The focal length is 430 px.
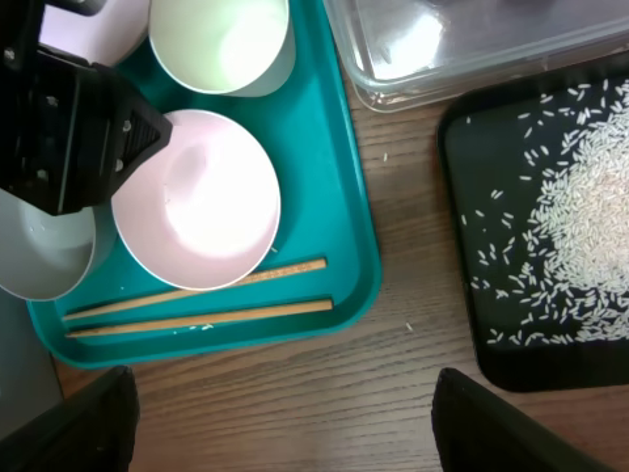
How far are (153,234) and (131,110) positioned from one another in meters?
0.122

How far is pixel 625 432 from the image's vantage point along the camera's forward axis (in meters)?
0.307

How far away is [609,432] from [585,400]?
0.028 metres

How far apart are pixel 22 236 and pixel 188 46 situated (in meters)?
0.239

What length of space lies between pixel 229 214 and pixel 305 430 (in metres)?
0.188

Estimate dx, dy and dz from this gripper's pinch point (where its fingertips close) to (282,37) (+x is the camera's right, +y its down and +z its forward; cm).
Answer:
(-0.9, -13.6, 12.1)

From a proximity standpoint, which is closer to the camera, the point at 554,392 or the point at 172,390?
the point at 554,392

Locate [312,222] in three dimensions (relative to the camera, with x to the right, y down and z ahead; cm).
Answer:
(-0.2, -1.0, 31.4)

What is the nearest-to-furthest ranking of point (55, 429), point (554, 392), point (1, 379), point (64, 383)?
point (55, 429)
point (554, 392)
point (1, 379)
point (64, 383)

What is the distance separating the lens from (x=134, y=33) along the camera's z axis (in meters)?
0.302

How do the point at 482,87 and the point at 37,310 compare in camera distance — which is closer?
the point at 482,87

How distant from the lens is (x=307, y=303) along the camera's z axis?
0.322 meters

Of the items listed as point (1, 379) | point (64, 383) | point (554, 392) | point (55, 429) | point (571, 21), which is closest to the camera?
point (55, 429)

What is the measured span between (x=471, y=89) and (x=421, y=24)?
54 mm

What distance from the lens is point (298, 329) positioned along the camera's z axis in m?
0.317

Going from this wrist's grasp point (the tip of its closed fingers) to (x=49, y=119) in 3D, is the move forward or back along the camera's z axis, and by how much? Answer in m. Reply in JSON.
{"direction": "forward", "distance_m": 0.078}

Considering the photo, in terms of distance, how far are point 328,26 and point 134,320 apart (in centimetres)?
27.5

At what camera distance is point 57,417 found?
0.216 ft

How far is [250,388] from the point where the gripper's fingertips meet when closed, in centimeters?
27.7

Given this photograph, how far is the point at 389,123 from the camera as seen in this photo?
0.296 m

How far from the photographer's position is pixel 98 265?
0.316m

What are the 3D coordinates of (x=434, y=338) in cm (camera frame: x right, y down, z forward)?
(8.7, 7.5, 31.9)

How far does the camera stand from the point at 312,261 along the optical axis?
0.317 metres

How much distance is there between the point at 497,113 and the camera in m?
0.282

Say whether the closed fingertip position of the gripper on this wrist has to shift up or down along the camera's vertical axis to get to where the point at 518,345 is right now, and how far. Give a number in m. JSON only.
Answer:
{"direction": "down", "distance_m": 0.042}

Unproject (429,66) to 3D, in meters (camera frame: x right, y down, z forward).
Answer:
(0.074, -0.111, 0.283)

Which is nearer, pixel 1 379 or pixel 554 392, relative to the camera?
pixel 554 392
